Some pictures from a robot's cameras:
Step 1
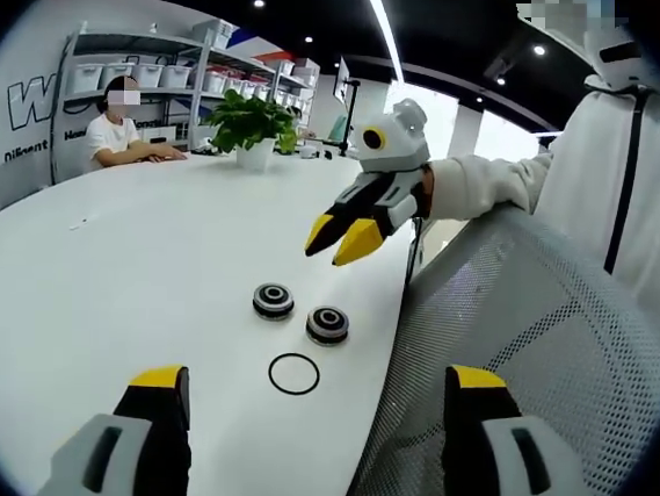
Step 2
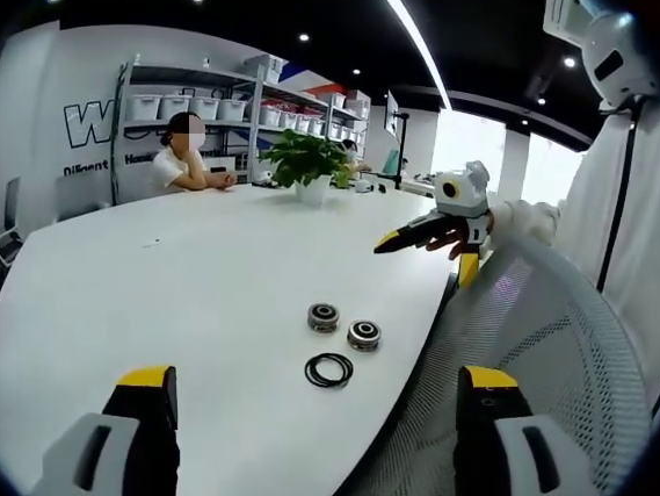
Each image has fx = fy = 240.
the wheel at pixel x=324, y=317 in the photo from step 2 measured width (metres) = 0.039
